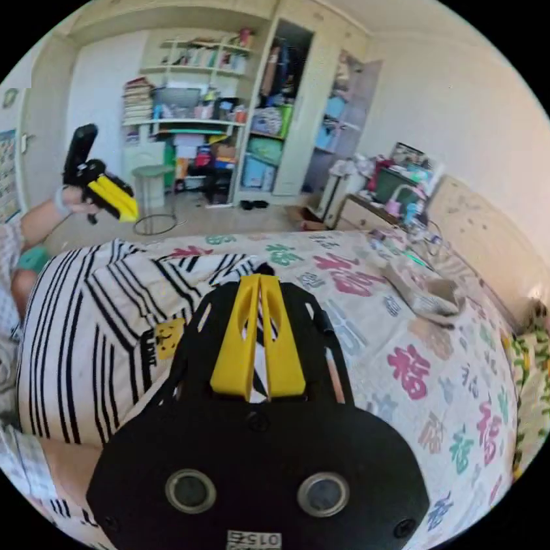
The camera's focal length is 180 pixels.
**Question:** What's the camera depth reading for the spot at x=374, y=205?
**Answer:** 1.403 metres

**Question:** I'd like to know the distance between the spot at x=403, y=169 and the spot at x=368, y=255.
**Answer:** 1.278 metres

**Question:** From where the camera sits, does the spot at x=284, y=435 lie nearer than the spot at x=403, y=169? Yes or no?
**Answer:** yes

**Question:** I want to know how far the spot at x=368, y=255 is from the camera.
**Answer:** 0.691 metres

**Question:** how far between the spot at x=394, y=279 and the spot at x=116, y=350
**Answer:** 0.723 metres

**Question:** does the spot at x=394, y=279 sit closer to the lens than the spot at x=116, y=350 does
Yes or no?
**Answer:** no

